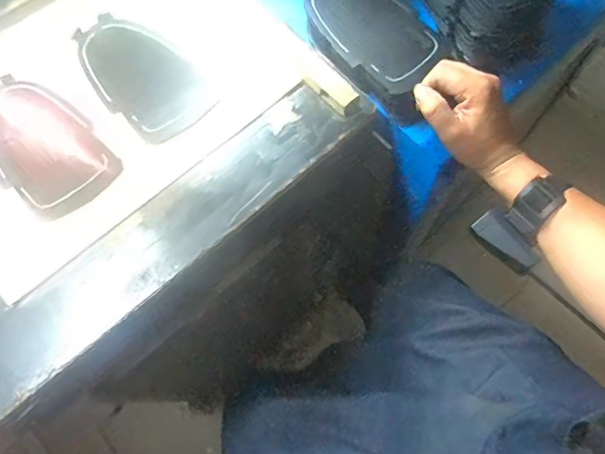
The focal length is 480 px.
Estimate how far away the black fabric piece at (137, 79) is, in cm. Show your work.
Edges: (80, 29), (192, 126)
Real size ≈ 15.0 cm
Size in the image = √((192 − 80)² + (126 − 29)²) = 148 px
Distance from the camera = focal length × real size / size in the image = 480 × 15.0 / 148 = 48.6 cm
